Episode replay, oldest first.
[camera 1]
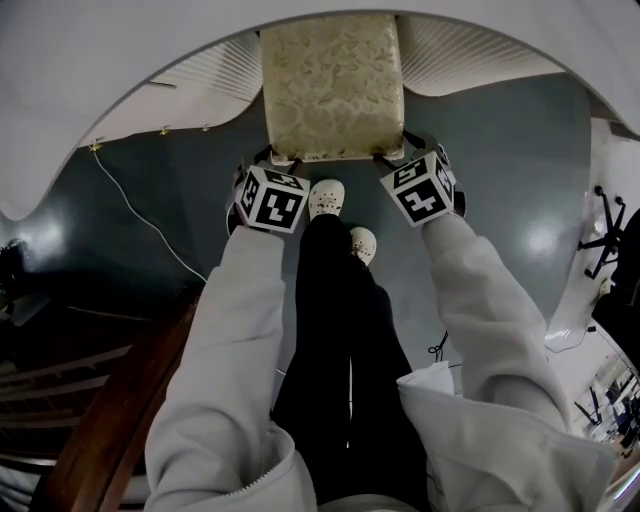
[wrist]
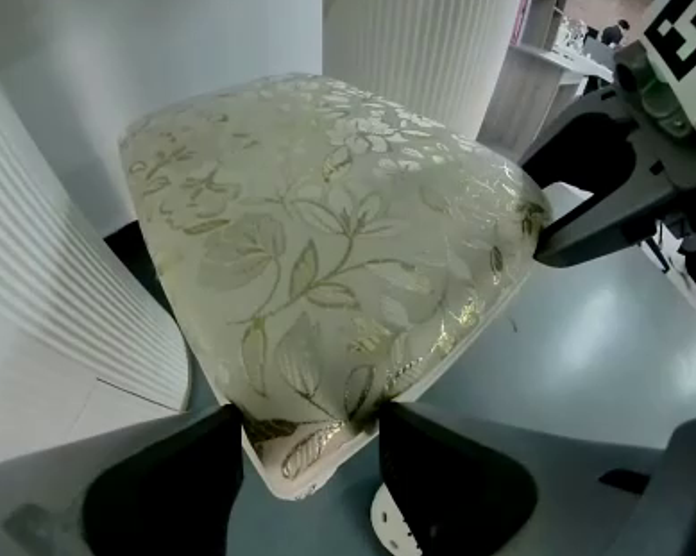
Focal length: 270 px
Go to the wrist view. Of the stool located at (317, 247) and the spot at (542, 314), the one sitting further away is the spot at (542, 314).
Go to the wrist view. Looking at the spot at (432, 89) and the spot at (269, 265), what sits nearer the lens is the spot at (269, 265).
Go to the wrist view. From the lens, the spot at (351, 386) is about 8 centimeters away.
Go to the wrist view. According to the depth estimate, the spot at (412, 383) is 9 centimeters from the camera.
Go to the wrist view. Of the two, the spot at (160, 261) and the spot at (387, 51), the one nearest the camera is the spot at (160, 261).
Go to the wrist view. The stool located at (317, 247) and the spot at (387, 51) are 33 centimeters apart.
